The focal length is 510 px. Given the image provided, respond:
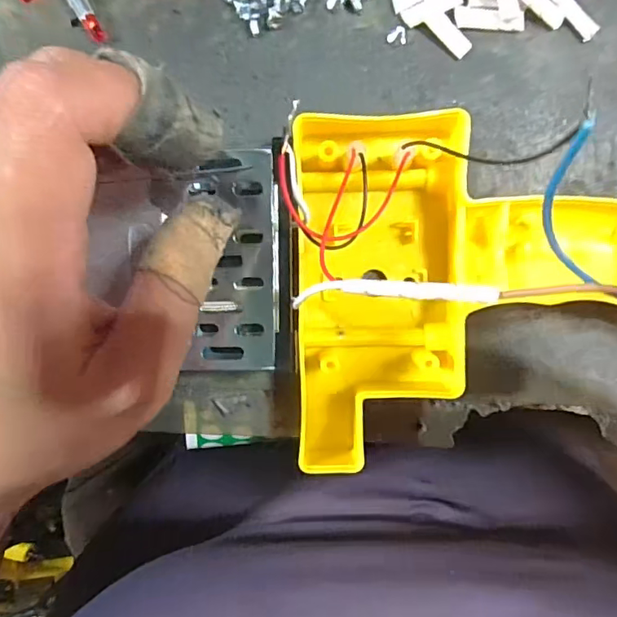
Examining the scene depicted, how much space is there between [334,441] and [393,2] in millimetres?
166

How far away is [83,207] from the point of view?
0.363ft

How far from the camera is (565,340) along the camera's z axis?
0.702 ft

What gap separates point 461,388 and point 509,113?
0.353 feet

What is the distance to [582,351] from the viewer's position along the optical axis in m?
0.213

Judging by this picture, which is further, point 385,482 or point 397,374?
point 385,482

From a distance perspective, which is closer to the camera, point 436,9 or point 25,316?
point 25,316

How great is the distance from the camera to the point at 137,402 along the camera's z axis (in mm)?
135

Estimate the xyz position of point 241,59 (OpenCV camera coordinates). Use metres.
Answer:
(-0.026, -0.094, 0.198)

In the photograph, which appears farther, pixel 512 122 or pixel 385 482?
pixel 385 482

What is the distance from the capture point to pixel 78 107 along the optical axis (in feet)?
0.330

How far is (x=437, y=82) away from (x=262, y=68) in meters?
0.067

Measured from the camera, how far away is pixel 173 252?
137mm

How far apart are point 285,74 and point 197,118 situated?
0.090m

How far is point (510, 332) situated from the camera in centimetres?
21.2

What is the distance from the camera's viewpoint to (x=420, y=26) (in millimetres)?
199

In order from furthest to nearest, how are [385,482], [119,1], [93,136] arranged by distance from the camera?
[385,482] → [119,1] → [93,136]

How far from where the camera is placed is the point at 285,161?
14.3 centimetres

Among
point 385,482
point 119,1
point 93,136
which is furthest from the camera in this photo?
point 385,482

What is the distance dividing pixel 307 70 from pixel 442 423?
0.483ft

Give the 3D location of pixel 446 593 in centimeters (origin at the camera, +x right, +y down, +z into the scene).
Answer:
(4.3, 8.9, 15.9)

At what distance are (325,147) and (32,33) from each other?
0.388 feet

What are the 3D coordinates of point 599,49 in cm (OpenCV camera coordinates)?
(11.1, -9.9, 20.6)
